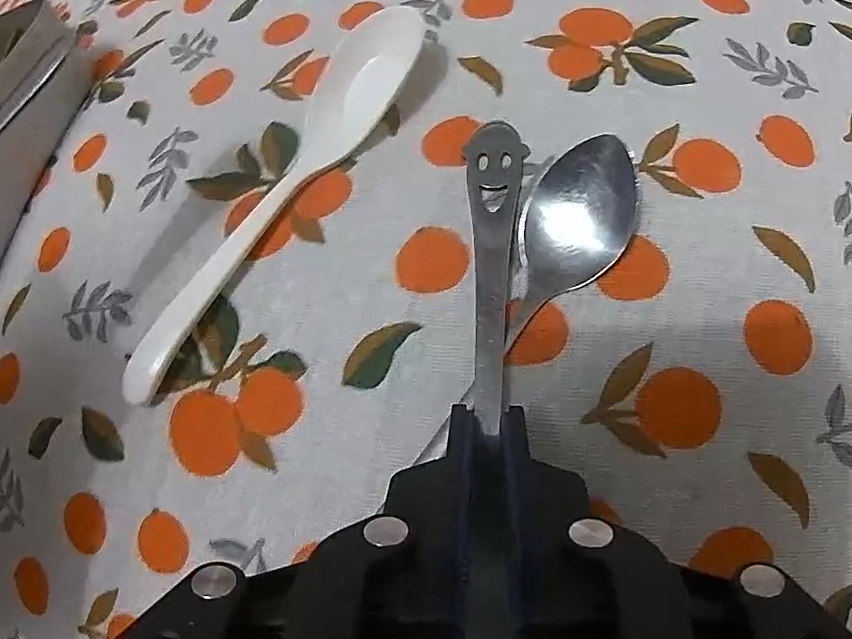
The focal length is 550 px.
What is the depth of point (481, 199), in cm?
15.2
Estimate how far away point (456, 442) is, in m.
0.104
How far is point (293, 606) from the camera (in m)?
0.061
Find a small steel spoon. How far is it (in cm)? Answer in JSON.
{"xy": [580, 213], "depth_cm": 14.2}
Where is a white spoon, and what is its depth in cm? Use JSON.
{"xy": [366, 71], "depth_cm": 17.0}
